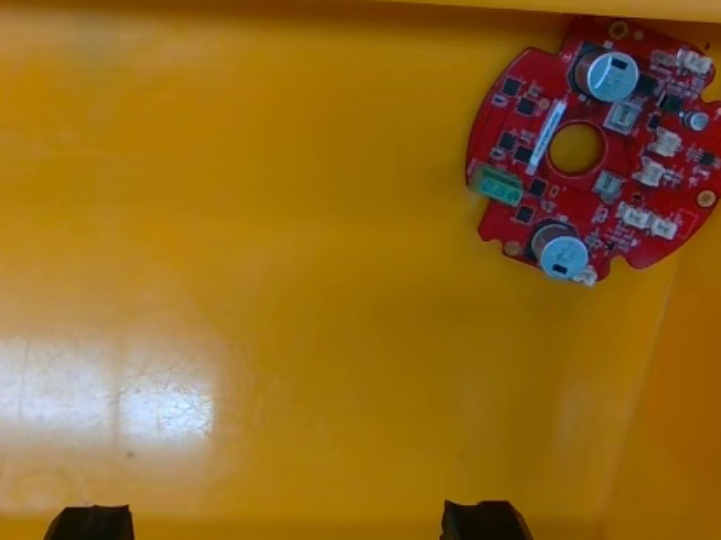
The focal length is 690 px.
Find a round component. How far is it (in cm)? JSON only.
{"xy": [603, 75], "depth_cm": 21.6}
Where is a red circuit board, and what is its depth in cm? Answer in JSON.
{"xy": [518, 106], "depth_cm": 23.6}
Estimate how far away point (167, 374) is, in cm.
27.4
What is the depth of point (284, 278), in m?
0.262
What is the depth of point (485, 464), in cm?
30.0
